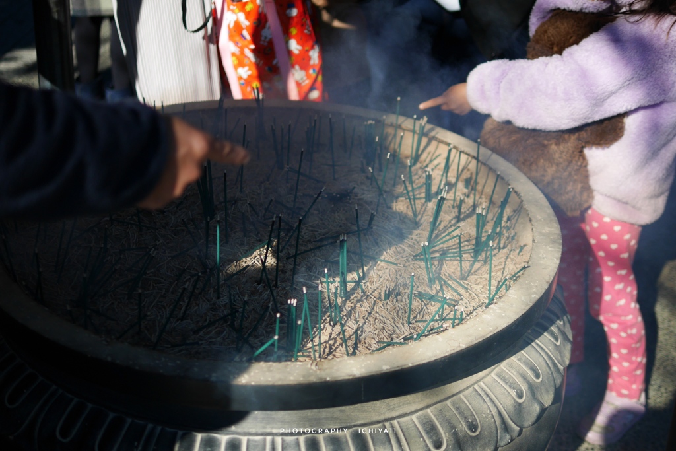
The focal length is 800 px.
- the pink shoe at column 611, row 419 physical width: 0.07 m
